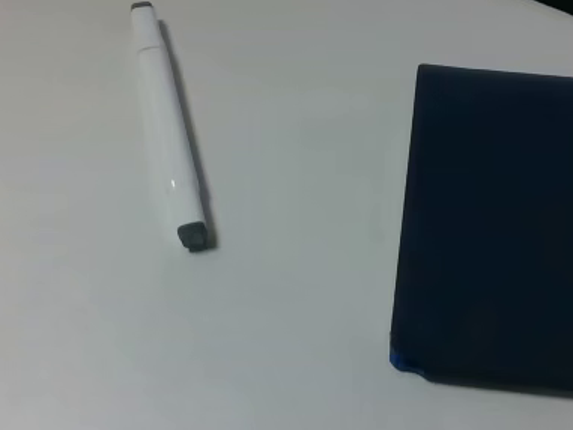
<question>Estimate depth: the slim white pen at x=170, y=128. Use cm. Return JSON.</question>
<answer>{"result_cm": 43.3}</answer>
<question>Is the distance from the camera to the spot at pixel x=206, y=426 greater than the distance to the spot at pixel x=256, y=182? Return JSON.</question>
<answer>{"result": false}</answer>
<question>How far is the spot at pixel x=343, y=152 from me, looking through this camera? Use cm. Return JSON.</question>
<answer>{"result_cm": 43.1}</answer>
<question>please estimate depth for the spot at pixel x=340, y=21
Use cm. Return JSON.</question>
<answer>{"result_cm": 47.7}</answer>
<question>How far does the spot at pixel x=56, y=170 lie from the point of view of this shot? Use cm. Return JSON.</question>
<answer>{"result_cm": 43.9}</answer>
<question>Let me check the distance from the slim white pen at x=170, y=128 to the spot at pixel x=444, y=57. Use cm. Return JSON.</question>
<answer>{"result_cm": 14.1}</answer>
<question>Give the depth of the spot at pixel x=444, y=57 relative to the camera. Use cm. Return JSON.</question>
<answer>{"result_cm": 45.8}</answer>
